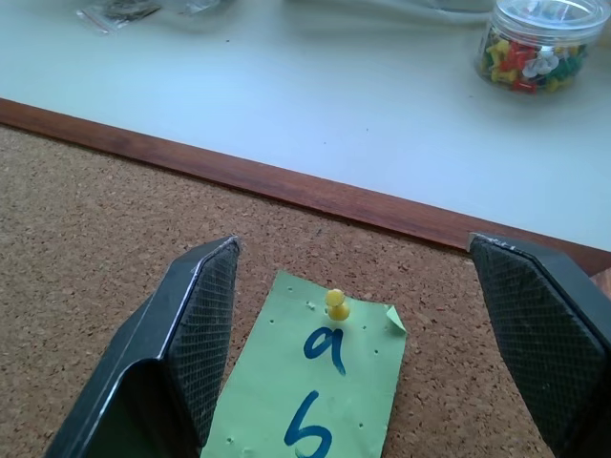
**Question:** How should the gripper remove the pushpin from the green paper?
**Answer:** Grasp its head and pull straight out.

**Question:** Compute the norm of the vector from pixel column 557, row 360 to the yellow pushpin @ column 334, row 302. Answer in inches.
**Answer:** About 2.7 inches.

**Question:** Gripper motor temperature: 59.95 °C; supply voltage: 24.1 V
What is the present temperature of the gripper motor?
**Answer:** The gripper motor temperature is 59.95 °C.

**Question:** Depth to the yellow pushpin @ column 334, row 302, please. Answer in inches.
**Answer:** About 4.9 inches.

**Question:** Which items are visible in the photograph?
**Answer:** A gripper, a cork board with a wooden edge, a green note, a pushpin, a clear jar of colourful pins and a white surface are visible.

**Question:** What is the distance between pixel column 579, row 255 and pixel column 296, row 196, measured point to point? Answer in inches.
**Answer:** About 4.5 inches.

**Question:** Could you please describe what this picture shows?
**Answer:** The picture shows a robotic gripper's two dark jaws positioned over a cork surface, where a green piece of paper with blue handwriting is pinned, beside a white tabletop.

